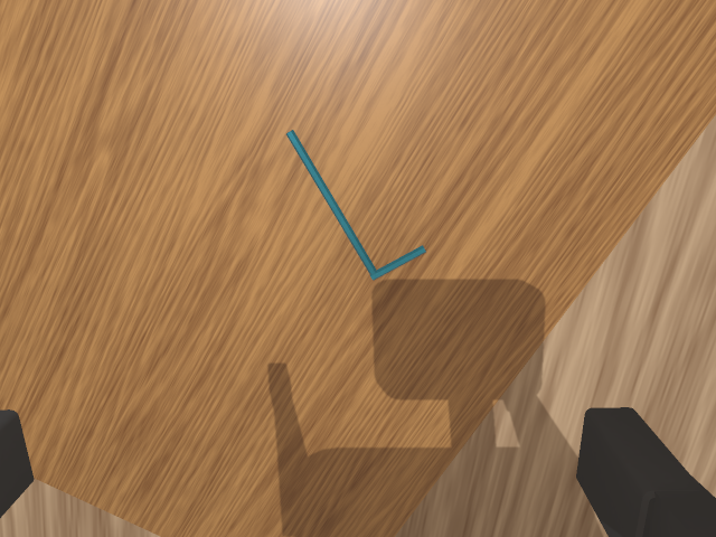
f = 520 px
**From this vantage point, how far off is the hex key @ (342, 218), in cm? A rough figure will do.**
It's 21 centimetres away.

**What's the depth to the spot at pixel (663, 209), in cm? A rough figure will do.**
It's 21 centimetres away.

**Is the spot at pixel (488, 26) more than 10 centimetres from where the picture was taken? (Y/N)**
Y

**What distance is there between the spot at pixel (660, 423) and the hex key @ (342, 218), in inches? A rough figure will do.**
About 7 inches, straight-line.

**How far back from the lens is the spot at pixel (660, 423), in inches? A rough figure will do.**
Estimated at 9 inches.

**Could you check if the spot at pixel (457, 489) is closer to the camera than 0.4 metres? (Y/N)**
Y

